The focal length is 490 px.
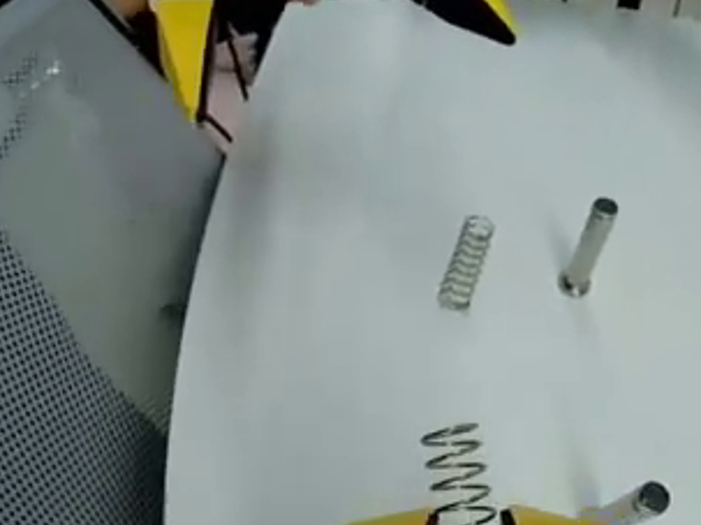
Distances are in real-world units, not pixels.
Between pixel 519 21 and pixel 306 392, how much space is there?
0.436 m

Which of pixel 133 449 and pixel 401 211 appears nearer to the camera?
pixel 133 449

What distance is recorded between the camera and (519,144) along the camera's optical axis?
1.009ft

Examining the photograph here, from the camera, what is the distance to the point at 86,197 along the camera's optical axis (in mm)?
229

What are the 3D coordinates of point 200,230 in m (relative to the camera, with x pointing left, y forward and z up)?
(0.095, 0.299, 0.021)

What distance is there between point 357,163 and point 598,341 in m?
0.180

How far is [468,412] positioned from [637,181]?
0.651 feet

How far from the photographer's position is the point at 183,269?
0.279 m

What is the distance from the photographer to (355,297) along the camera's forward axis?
239mm

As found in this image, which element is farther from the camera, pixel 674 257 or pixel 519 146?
pixel 519 146

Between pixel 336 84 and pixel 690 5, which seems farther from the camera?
pixel 690 5

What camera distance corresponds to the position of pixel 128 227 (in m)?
0.250

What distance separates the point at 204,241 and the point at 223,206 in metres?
0.028

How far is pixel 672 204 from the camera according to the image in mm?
261

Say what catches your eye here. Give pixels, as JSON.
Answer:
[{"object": "spring", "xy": [463, 496]}]

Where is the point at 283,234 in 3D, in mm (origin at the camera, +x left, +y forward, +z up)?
(38, 272, 16)

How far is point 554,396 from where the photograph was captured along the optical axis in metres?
0.193

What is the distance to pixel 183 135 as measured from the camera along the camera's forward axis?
12.02 inches
